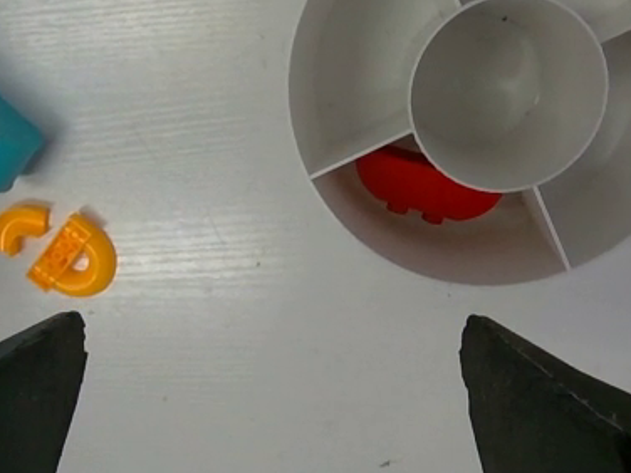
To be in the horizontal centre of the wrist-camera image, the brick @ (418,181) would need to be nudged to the left.
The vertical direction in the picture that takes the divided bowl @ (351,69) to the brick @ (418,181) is down.
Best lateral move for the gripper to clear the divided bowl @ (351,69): left.
